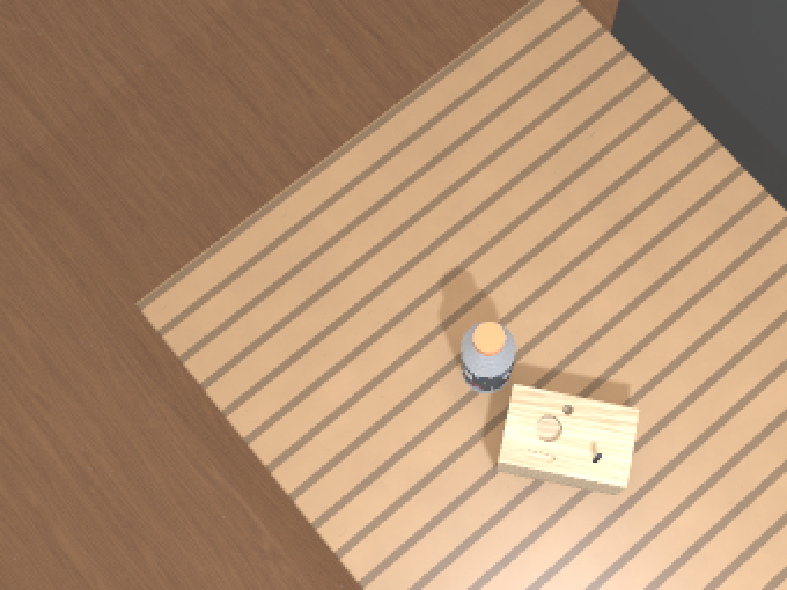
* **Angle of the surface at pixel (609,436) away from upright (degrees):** 90
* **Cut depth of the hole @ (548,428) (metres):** 0.01
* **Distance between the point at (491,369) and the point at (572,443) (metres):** 0.11
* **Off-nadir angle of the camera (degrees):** 17
